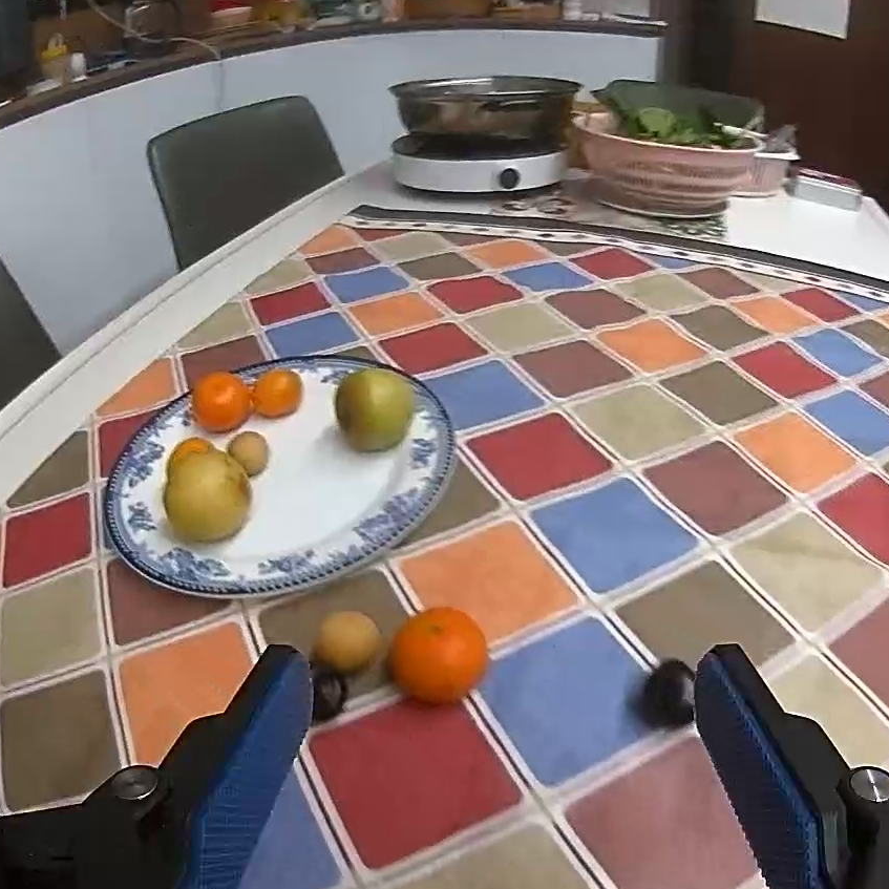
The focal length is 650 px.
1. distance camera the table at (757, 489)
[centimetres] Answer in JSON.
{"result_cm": 36.3}
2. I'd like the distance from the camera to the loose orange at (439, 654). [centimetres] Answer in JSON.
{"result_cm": 24.6}
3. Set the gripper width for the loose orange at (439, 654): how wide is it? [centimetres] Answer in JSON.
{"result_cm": 3.9}
